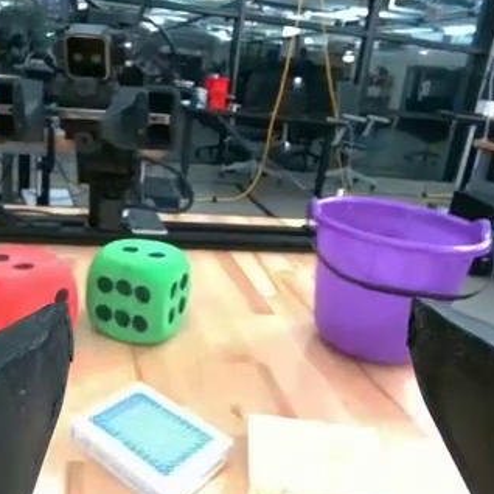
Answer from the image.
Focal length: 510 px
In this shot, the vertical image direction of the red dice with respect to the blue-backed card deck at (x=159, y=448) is up.
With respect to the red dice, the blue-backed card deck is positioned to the right in the frame.
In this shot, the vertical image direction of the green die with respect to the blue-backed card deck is up.
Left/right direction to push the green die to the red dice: left.
